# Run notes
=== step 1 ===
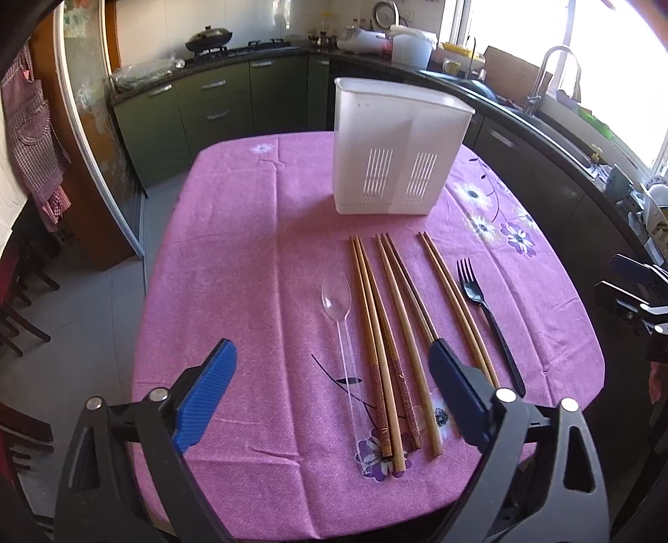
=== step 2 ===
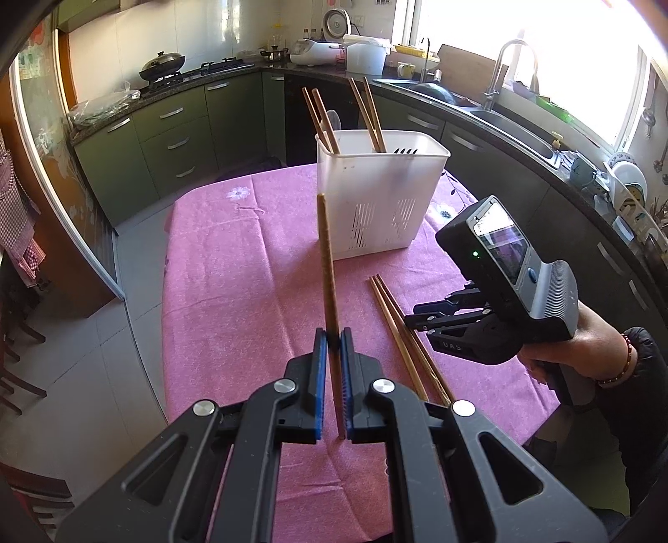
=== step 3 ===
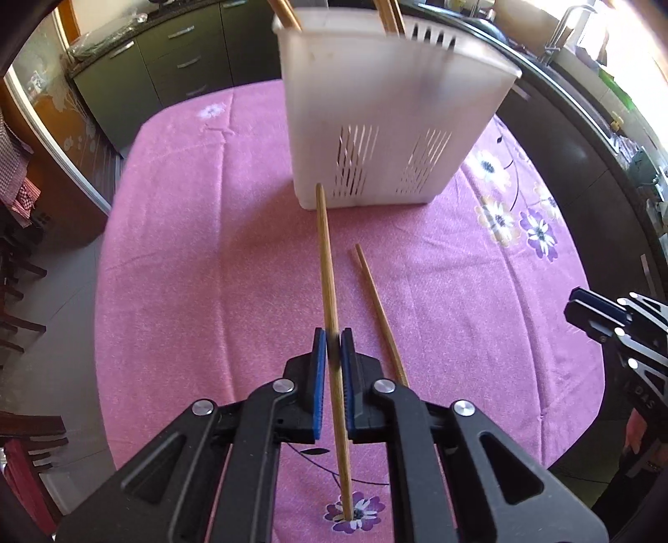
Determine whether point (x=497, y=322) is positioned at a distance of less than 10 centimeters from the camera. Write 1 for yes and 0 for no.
0
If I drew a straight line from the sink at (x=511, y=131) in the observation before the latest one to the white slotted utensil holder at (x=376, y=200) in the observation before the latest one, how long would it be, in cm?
105.8
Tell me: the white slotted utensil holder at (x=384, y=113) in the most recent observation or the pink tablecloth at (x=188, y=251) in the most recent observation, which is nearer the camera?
white slotted utensil holder
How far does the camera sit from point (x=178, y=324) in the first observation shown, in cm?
21.9
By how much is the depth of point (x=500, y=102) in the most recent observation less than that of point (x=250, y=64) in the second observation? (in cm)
118.9
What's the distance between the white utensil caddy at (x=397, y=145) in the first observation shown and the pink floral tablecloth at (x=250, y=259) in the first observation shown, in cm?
19.7
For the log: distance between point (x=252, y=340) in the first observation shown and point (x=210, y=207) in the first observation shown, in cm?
20.5
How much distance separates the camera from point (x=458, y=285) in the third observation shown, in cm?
20.8
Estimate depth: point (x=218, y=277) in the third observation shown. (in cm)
19.8
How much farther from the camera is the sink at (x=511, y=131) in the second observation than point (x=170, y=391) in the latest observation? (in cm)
63.0
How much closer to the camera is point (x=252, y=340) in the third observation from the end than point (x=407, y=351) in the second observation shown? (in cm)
5.0
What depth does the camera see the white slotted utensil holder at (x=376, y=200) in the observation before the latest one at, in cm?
27.3
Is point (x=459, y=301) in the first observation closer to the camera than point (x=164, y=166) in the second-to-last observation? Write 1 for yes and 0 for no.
1
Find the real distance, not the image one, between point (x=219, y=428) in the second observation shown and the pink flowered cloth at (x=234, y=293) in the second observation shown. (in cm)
26.0
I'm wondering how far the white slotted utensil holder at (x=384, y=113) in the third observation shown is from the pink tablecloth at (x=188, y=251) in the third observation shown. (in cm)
19.1
